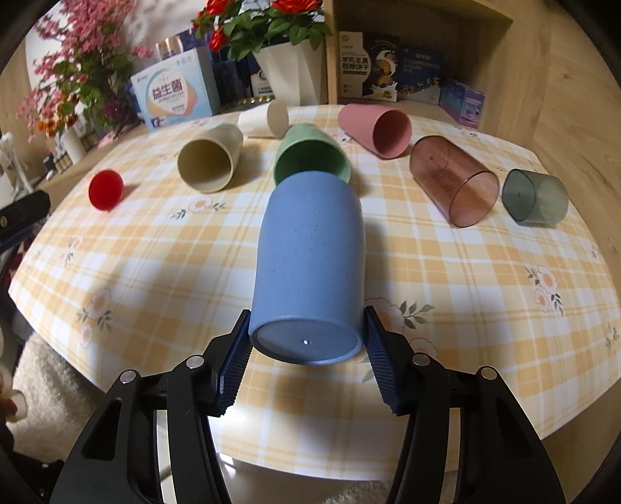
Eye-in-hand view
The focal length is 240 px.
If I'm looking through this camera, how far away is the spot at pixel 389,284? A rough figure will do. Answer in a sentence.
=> The spot at pixel 389,284 lies at roughly 175 mm from the camera.
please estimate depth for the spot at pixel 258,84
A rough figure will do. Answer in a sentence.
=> From the lens, the spot at pixel 258,84 is about 637 mm away.
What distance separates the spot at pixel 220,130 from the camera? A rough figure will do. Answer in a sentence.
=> The z-distance from the camera to the spot at pixel 220,130 is 256 mm.
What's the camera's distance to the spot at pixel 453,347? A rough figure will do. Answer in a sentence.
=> The photo places the spot at pixel 453,347 at a depth of 138 mm.
